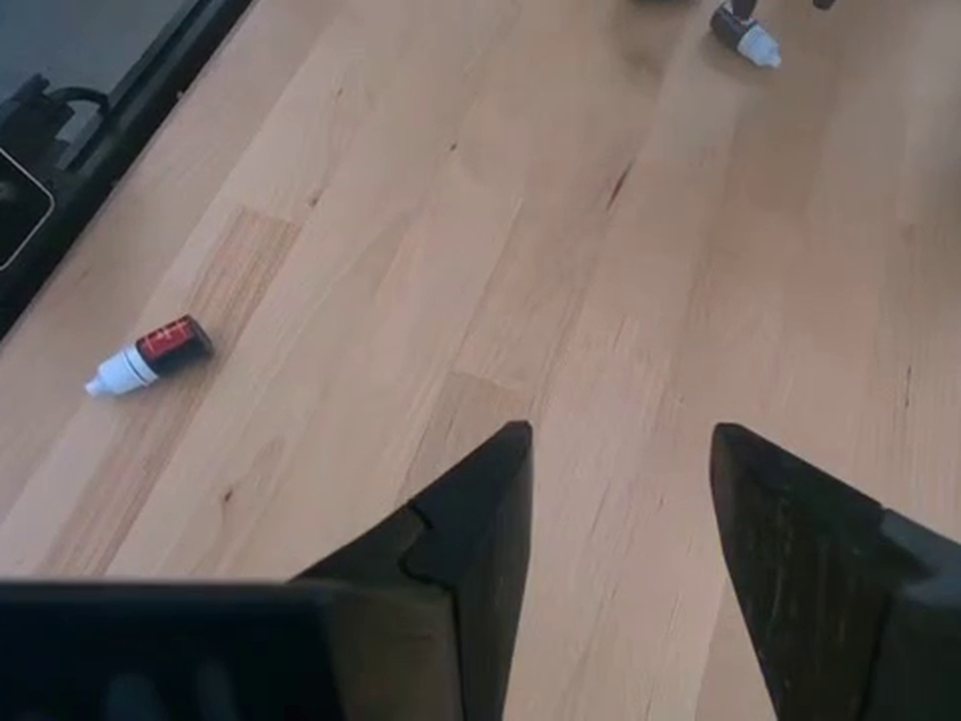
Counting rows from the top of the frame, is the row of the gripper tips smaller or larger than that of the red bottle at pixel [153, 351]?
Larger
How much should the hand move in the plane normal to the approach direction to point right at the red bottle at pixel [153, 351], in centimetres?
17.2 cm left / 3.2 cm down
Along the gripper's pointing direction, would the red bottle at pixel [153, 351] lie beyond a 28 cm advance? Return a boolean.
False
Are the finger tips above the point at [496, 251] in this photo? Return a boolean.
False
